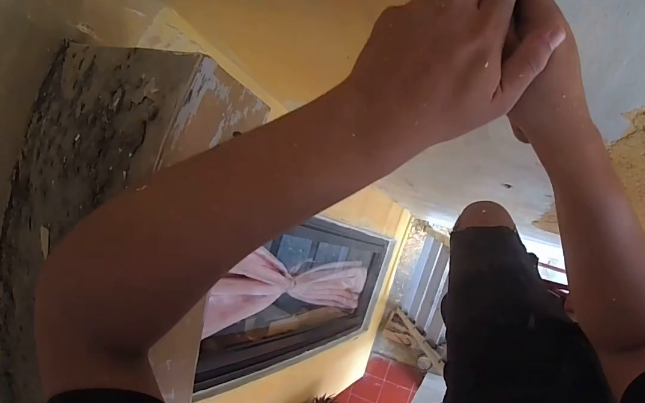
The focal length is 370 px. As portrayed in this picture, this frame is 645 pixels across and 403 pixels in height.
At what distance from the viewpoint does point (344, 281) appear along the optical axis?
1.952 m

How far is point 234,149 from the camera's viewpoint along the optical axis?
18.9cm

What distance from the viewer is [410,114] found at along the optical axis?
0.179 metres

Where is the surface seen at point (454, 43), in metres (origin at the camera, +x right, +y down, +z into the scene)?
(0.063, -0.081, 0.166)

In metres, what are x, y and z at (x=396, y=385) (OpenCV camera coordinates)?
(0.441, 1.274, 2.287)

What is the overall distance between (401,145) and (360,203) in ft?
4.307

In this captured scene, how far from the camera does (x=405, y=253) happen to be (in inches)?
93.89

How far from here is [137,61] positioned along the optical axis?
0.284 m

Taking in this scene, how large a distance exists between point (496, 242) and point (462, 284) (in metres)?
0.090

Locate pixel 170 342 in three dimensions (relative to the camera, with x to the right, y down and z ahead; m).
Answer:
(-0.141, 0.120, 0.290)

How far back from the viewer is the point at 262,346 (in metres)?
1.274

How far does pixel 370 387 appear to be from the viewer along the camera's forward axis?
2.334 m

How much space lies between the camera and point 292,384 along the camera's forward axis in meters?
1.327

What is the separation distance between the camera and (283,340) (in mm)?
1411
